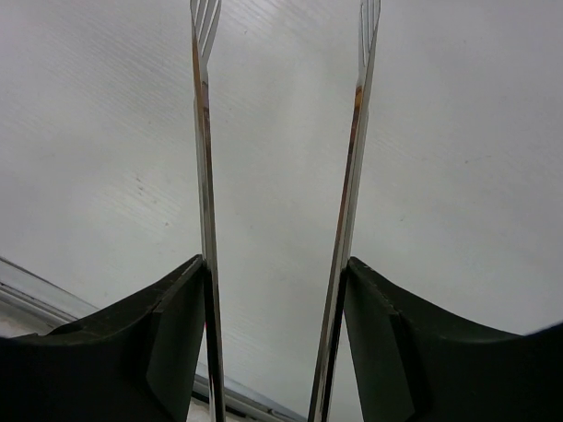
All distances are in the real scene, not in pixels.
The Euclidean distance from the point at (198,311) to the point at (100,93) measures 9 inches.
Looking through the camera, the point at (198,311) is about 5 inches away.
The point at (408,233) appears at a camera distance of 12 inches.
